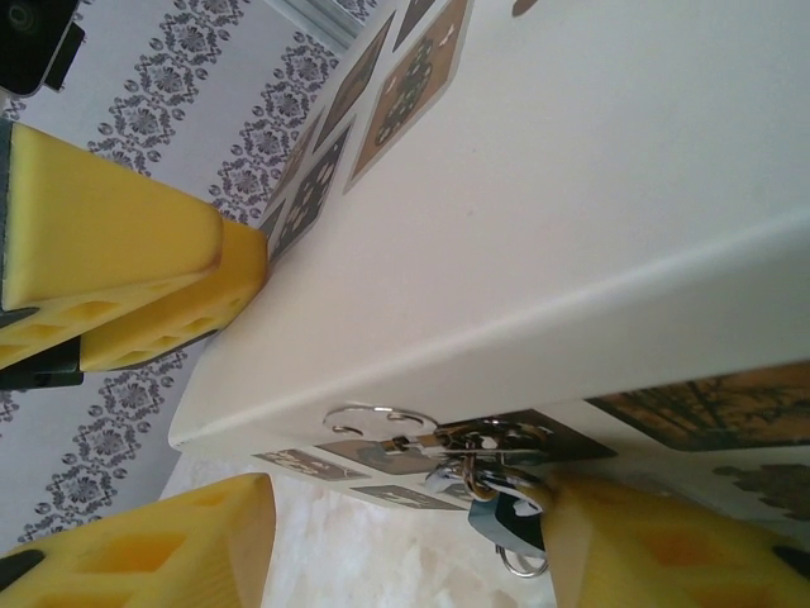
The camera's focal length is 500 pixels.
1. What distance is the white box at <570, 190> from the camera at (cm)? No need to be exact.
5
2. Does reaching the padlock at <496, 517> mean moving the hand left or right?
right
3. how much do we translate the arm in the plane at right angles to the fingers to target the white box at <570, 190>
Use cm. No need to be exact.
right: 1 / up: 6
4. Looking at this photo, what's the depth of the padlock at <496, 517> (cm)? No need to be exact.
9
